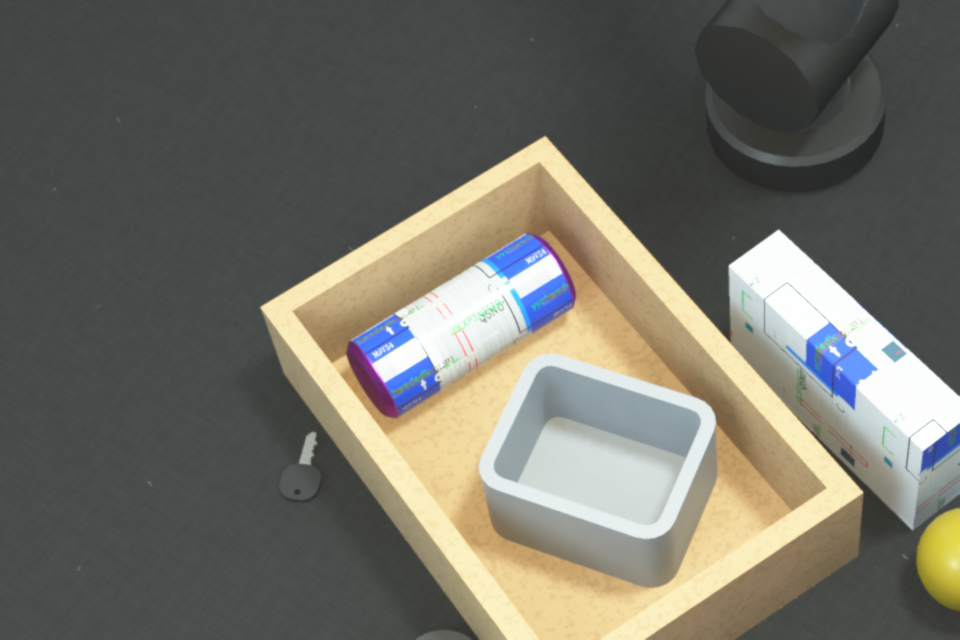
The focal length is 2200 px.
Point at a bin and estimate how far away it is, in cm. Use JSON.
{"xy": [601, 467], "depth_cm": 126.9}
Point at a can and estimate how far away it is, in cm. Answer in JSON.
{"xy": [461, 325], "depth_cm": 127.7}
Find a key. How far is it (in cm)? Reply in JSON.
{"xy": [302, 475], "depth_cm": 129.1}
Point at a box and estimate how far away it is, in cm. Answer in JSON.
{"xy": [847, 378], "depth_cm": 118.3}
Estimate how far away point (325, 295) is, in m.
1.28
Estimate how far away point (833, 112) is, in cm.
134.4
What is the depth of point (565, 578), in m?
1.24
